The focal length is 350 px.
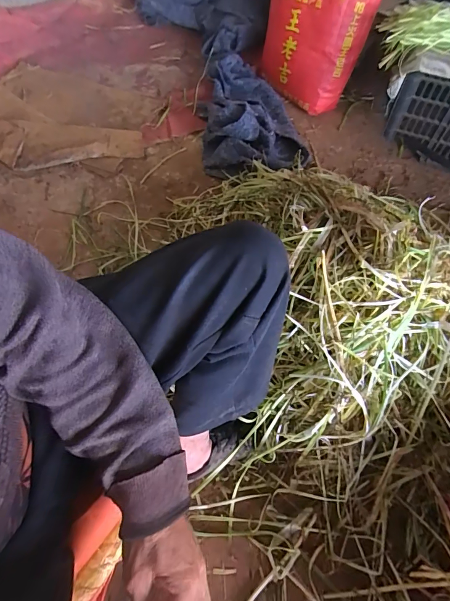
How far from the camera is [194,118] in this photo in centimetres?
108.6

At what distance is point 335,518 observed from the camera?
2.028ft

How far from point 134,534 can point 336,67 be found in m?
1.259

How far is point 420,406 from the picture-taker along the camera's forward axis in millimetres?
622

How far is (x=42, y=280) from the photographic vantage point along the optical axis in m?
0.316

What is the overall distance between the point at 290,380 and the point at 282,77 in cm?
100.9

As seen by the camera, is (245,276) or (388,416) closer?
(245,276)

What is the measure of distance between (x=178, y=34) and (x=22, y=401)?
1.417 metres

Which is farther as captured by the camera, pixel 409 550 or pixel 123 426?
pixel 409 550

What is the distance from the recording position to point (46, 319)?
0.987 feet

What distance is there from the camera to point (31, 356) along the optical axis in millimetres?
303

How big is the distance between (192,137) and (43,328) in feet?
3.020

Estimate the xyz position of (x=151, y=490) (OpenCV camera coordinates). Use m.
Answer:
(-0.066, 0.172, 0.328)

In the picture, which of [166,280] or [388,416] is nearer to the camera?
[166,280]

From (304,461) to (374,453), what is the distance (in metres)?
0.124

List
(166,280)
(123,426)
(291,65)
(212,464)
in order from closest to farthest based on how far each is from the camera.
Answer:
(123,426), (166,280), (212,464), (291,65)

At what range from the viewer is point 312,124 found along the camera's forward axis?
112.7 centimetres

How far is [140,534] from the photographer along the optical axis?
31.6 cm

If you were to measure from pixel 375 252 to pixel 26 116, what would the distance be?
1.116 meters

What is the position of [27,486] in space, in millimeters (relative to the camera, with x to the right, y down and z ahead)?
(-192, 180, 355)

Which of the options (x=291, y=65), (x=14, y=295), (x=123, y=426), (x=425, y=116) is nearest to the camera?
(x=14, y=295)

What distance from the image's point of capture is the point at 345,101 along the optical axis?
4.037 feet

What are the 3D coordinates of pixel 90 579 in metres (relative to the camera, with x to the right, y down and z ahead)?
(-0.169, 0.349, 0.462)
